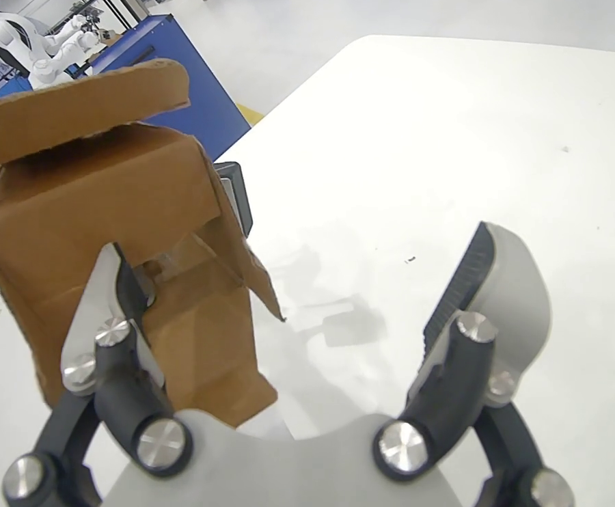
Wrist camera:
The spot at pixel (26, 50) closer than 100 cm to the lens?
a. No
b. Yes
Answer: a
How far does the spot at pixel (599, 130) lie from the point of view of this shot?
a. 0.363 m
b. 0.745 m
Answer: a
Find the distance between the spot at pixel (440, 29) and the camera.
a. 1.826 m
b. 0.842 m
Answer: a
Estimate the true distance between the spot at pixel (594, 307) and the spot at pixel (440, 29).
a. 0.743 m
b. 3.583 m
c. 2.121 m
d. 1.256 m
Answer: c
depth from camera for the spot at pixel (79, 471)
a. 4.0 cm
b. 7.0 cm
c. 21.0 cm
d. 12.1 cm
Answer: b
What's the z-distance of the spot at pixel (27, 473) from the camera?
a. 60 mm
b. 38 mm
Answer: a
